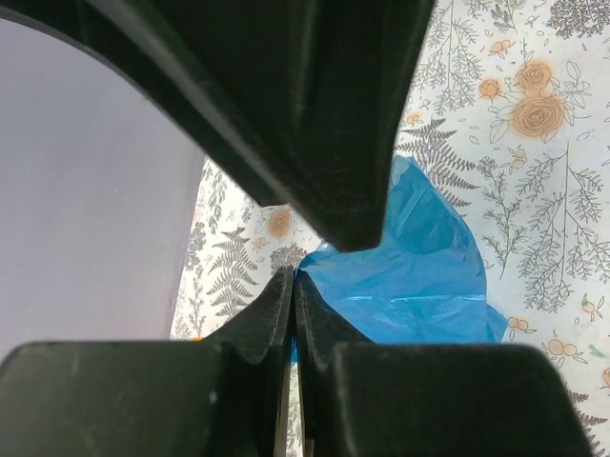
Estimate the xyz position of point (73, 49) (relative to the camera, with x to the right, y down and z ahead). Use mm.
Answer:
(-284, -231, 469)

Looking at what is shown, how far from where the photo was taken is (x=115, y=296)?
0.538 metres

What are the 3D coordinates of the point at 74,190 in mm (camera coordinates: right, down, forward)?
(-290, -53, 482)

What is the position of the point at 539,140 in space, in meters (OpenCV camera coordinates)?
(0.229, -0.087, 0.350)

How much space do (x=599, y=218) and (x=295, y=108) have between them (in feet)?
1.160

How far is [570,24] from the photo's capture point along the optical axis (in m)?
0.350

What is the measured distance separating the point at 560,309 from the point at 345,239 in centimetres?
32.5

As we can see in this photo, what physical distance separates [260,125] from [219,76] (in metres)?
0.012

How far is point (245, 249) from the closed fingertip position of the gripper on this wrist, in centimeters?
39.6

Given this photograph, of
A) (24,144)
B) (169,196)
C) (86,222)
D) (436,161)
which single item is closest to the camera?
(436,161)

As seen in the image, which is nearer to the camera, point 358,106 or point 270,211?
point 358,106

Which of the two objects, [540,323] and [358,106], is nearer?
[358,106]

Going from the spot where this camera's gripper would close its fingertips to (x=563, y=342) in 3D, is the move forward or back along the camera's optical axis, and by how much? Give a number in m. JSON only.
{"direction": "forward", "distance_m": 0.167}

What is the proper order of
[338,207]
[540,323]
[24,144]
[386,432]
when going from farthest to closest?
[24,144] > [540,323] > [338,207] > [386,432]

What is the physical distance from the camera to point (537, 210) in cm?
34.2

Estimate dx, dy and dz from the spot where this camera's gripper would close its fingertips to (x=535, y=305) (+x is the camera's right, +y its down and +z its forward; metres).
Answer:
(0.215, 0.048, 0.183)

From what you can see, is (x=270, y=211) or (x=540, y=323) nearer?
(x=540, y=323)

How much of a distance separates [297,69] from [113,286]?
54.3cm

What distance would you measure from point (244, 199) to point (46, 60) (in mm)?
296

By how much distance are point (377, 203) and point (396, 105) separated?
0.89 inches

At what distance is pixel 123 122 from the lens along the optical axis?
0.526 m

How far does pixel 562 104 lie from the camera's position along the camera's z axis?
1.126ft

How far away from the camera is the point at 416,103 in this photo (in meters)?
0.425

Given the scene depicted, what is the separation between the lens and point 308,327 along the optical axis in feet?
0.280

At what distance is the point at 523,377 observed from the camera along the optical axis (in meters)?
0.032

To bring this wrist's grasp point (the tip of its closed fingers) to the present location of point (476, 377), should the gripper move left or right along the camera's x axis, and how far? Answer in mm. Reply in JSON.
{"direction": "right", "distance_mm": 17}

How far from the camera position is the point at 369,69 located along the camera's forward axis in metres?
0.079
